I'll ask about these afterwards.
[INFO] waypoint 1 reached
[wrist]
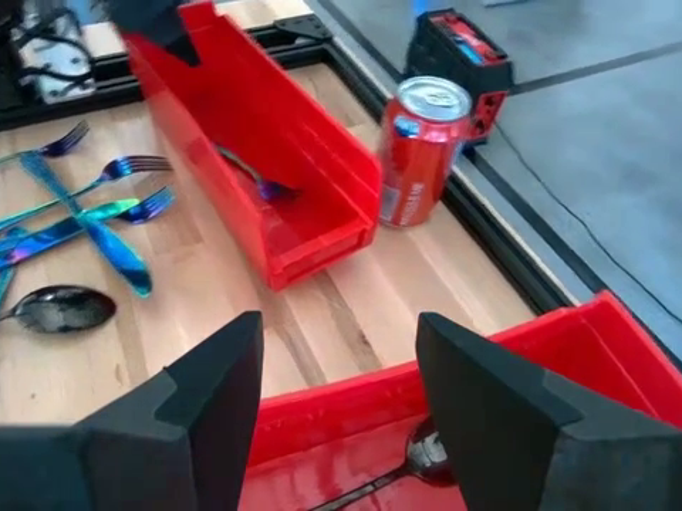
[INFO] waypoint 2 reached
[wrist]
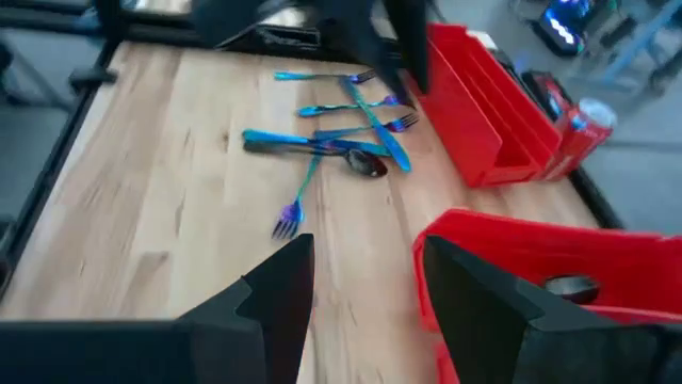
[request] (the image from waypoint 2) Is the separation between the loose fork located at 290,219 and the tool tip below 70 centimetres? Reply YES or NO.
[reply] YES
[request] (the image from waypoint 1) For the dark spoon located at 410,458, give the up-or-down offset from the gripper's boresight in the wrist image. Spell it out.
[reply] Down eighteen centimetres
